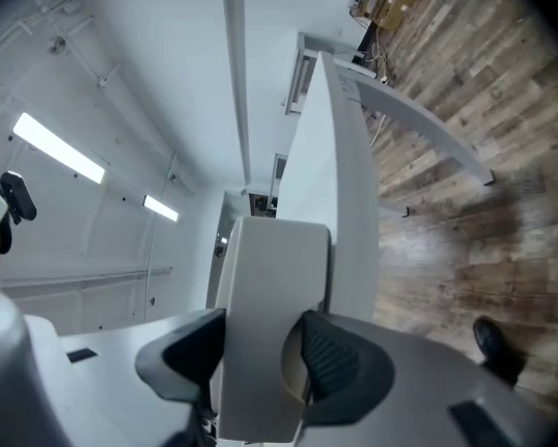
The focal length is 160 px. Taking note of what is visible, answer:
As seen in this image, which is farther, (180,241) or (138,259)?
(180,241)

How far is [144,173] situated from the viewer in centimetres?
240.8

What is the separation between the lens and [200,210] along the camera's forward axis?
4397 millimetres

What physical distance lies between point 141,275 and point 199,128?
329.3cm

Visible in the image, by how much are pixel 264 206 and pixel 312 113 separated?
4.777 m

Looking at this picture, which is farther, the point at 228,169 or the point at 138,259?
the point at 228,169

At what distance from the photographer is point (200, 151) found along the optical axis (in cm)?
308.2

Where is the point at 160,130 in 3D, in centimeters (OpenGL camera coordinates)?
(-221.8, 184.7, -230.7)

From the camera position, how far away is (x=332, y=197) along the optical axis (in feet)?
0.480

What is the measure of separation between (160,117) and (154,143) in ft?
1.726

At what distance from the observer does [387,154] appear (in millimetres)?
990

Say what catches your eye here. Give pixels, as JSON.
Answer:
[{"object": "white panel", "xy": [273, 267]}]

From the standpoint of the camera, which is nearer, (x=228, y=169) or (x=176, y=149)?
(x=176, y=149)

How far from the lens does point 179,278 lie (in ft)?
12.607

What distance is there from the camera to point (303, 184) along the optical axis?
28.2 cm

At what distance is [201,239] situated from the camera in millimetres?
4235

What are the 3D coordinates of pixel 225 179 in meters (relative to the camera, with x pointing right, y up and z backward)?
(-1.522, 1.276, -4.302)

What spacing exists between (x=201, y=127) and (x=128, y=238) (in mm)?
2533
